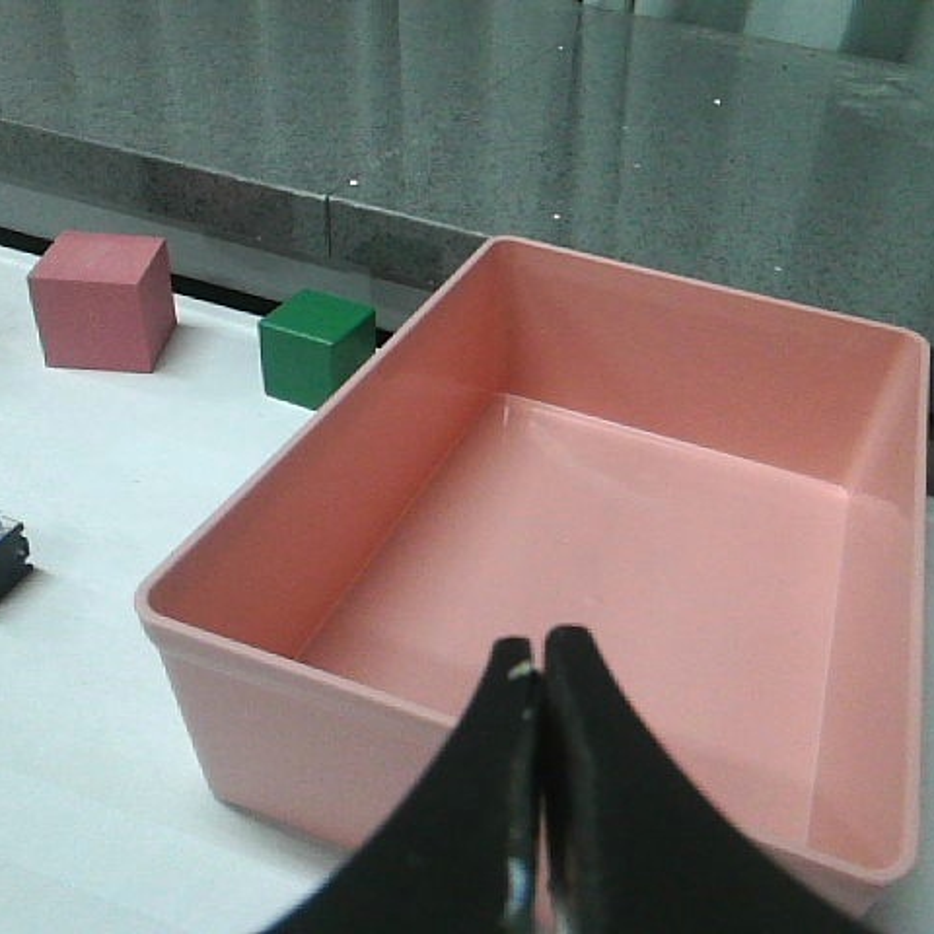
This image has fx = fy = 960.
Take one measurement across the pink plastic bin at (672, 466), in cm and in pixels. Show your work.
Physical size ≈ 24.8 cm
Opposite edges: (216, 514), (920, 606)
Size in pixels = sqrt((920 - 216)^2 + (606 - 514)^2) = 710 px
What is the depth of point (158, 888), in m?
0.330
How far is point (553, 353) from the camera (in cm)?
55.9
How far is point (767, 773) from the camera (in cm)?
38.7
